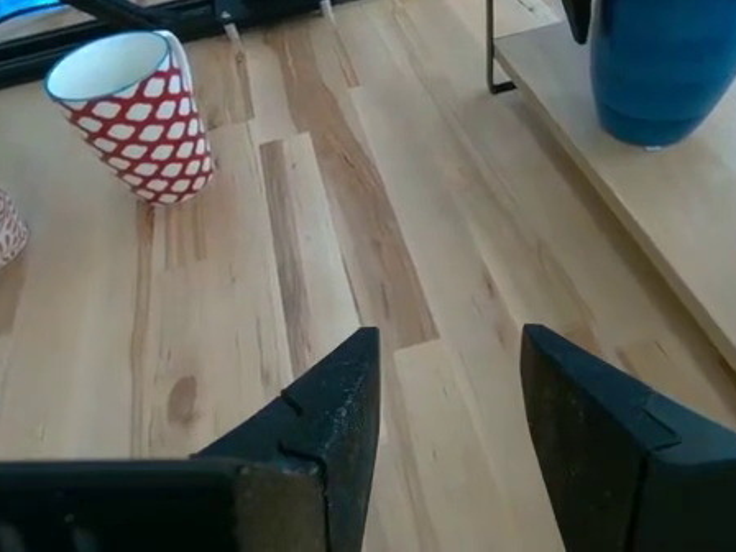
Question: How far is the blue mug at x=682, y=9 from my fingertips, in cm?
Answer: The fingertips are 23.0 centimeters from the blue mug at x=682, y=9.

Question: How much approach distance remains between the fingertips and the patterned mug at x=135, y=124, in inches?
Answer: Around 10.3 inches to go.

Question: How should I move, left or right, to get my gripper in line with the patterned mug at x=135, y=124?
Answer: Left.

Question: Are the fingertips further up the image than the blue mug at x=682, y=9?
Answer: No.

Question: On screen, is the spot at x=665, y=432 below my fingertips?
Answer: Yes.

